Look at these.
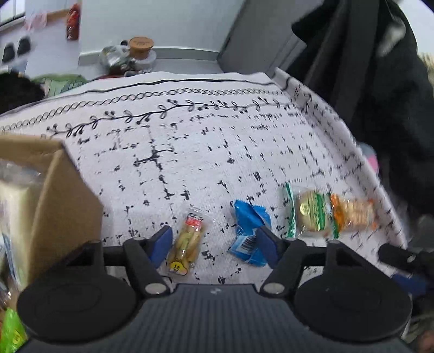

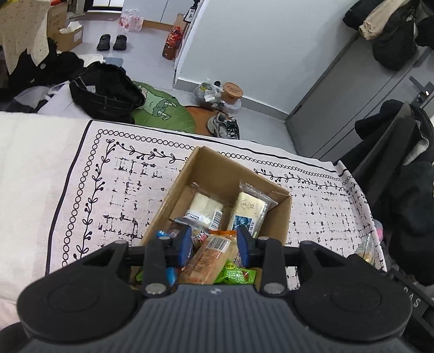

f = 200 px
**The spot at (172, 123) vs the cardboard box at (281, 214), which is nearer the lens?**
The cardboard box at (281, 214)

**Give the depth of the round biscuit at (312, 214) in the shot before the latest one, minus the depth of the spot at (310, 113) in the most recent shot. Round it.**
-109 cm

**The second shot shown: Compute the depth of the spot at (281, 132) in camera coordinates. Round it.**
Approx. 142 cm

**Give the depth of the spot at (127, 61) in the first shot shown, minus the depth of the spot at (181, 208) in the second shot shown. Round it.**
51 cm

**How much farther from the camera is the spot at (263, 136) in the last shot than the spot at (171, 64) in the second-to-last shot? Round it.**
26 cm

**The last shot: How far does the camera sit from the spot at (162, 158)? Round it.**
Approx. 35 cm

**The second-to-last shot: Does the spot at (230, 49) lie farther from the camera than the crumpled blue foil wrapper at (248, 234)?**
Yes

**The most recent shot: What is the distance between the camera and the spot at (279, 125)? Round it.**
Approx. 147 cm

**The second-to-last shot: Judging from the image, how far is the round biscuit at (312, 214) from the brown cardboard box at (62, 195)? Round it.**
Approx. 22 cm

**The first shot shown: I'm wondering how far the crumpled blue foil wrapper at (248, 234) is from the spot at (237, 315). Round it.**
Approx. 13 cm

